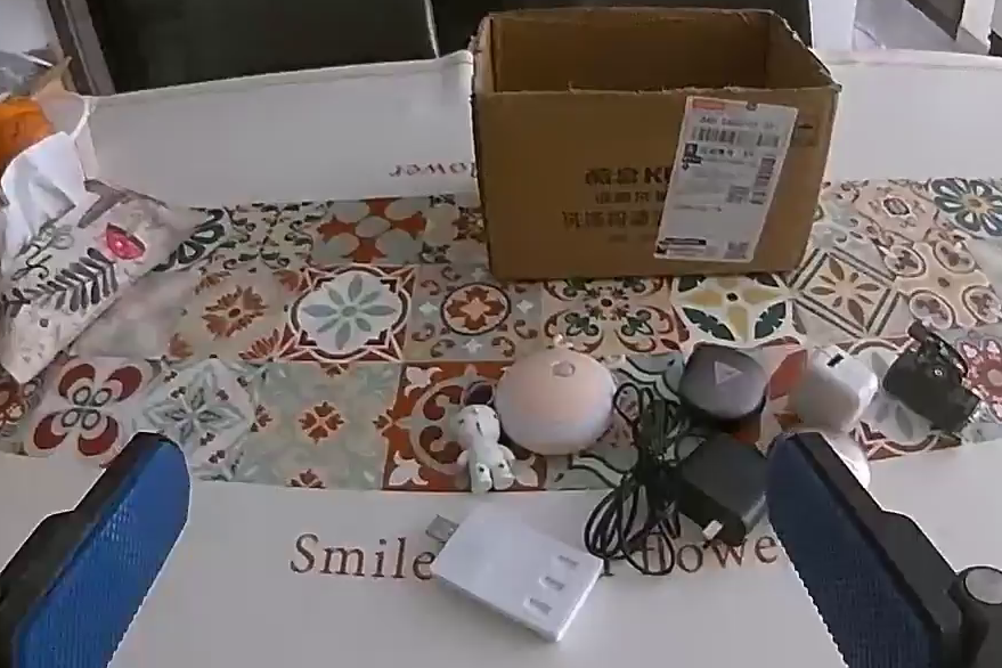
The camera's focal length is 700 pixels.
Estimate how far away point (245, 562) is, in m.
0.347
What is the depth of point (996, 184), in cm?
54.6
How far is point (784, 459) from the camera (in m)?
0.105
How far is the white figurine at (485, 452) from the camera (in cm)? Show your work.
True span ~ 4.9 cm
Opposite edges: (471, 405), (496, 489)
Span in the image = sqrt((496 - 471)**2 + (489 - 405)**2) = 88 px
Distance from the camera = focal length * true span / span in the image = 700 * 4.9 / 88 = 39.0 cm
